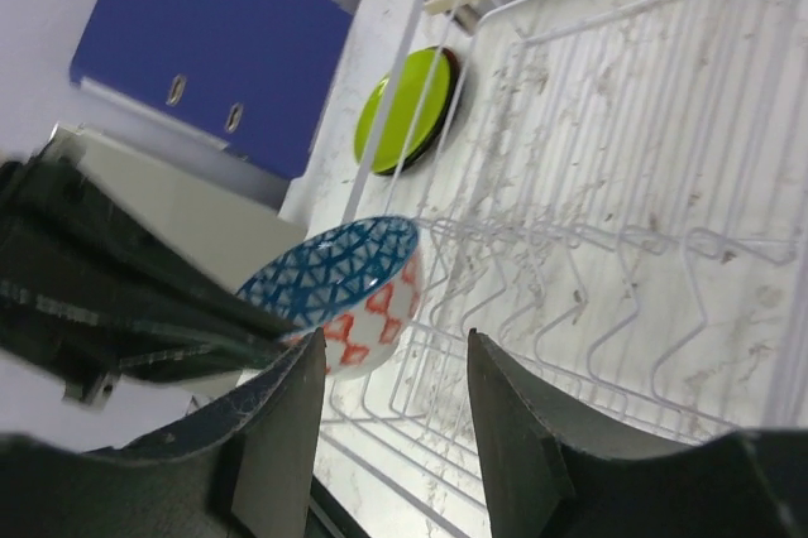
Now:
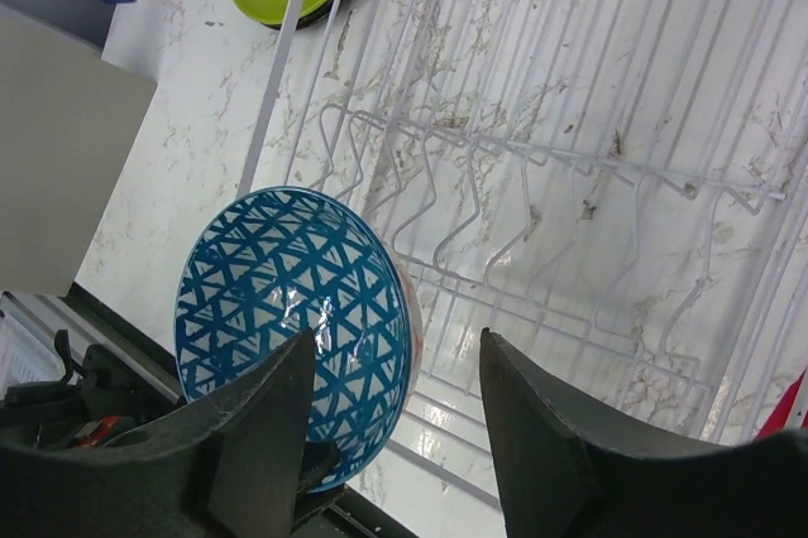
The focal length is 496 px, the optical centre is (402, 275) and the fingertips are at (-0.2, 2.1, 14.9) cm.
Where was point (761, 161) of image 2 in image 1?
[802, 219]
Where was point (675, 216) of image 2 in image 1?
[717, 285]
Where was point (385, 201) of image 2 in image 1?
[457, 300]
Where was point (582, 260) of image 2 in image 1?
[628, 338]
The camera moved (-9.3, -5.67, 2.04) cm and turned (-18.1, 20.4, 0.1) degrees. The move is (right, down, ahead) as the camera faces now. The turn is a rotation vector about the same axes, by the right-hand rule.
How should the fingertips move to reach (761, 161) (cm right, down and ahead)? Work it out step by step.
In image 1: (802, 219)
Lens distortion: small
Corrected for the turn = (802, 219) rotated by (18.1, -20.4, -0.1) degrees = (586, 75)
Disparity in x = 586 - 761 = -175 px
Pixels from centre = 586 - 402 = 184 px
Depth = (focal length × move right - pixels from centre × move ahead) / disparity = (496 × (-9.3) - 184 × 2.04) / (-175) = (-4612.8 - 375.36) / (-175) = -4988.16 / (-175) = 28.5 cm
Right of the camera ≈ 21.0 cm
Down from the camera ≈ -6.7 cm
From the fingertips = (right, down, depth) - fingertips = (21.0, -6.7, 28.5) - (-0.2, 2.1, 14.9) = (21.2, -8.8, 13.6) cm
Between the fingers? no
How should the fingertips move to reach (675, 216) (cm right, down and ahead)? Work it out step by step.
In image 1: (717, 285)
Lens distortion: small
Corrected for the turn = (717, 285) rotated by (18.1, -20.4, -0.1) degrees = (514, 132)
Disparity in x = 514 - 675 = -161 px
Pixels from centre = 514 - 402 = 112 px
Depth = (focal length × move right - pixels from centre × move ahead) / disparity = (496 × (-9.3) - 112 × 2.04) / (-161) = (-4612.8 - 228.48) / (-161) = -4841.28 / (-161) = 30.1 cm
Right of the camera ≈ 16.8 cm
Down from the camera ≈ -3.6 cm
From the fingertips = (right, down, depth) - fingertips = (16.8, -3.6, 30.1) - (-0.2, 2.1, 14.9) = (17.0, -5.7, 15.2) cm
Between the fingers? no
